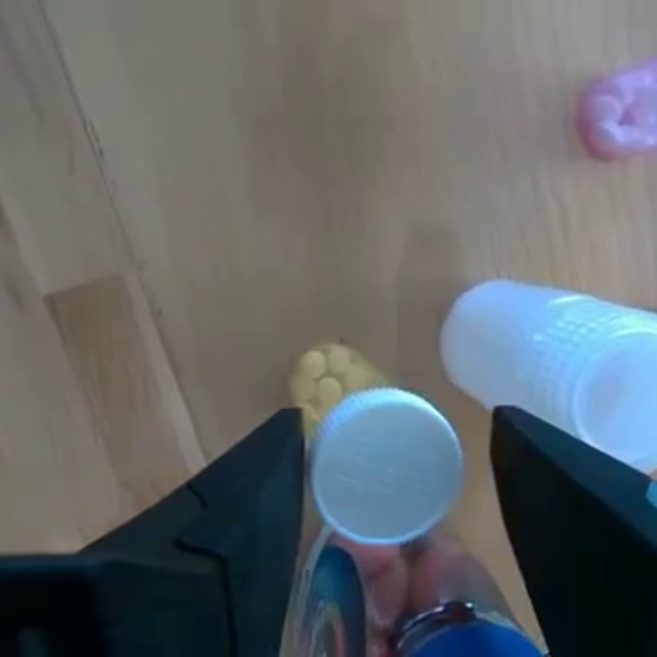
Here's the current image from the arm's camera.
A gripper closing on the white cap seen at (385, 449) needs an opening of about 1.0 in.
